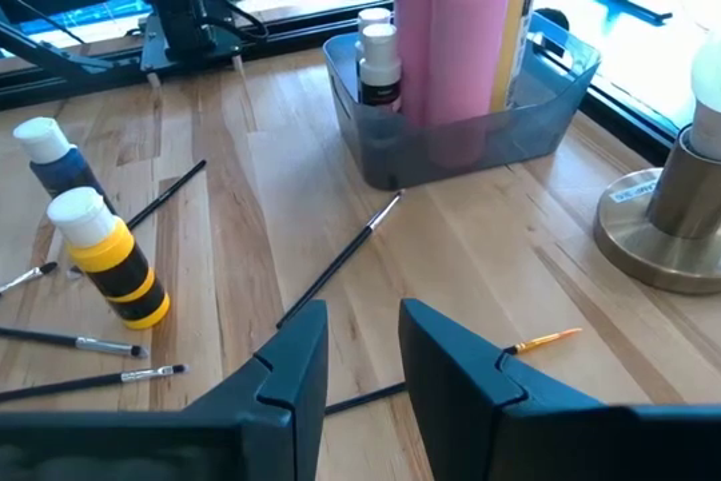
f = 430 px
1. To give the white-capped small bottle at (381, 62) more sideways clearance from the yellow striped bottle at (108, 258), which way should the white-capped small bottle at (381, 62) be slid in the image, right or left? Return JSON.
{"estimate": "right"}
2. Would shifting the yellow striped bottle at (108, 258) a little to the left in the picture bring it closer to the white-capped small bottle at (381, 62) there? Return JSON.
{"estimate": "no"}
